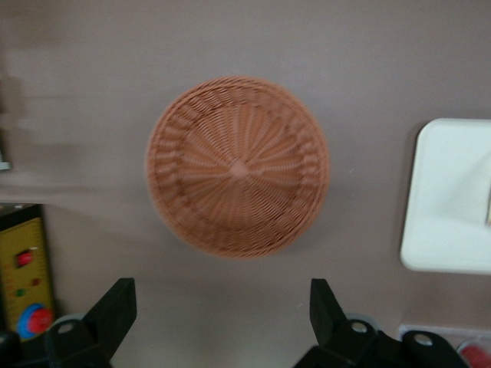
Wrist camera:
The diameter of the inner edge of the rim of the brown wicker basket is 27.5 cm.
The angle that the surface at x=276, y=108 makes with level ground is 59°.
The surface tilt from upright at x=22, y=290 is 1°.
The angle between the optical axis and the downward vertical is 11°.
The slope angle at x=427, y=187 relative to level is 1°.
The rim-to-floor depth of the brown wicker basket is 4.8 cm.
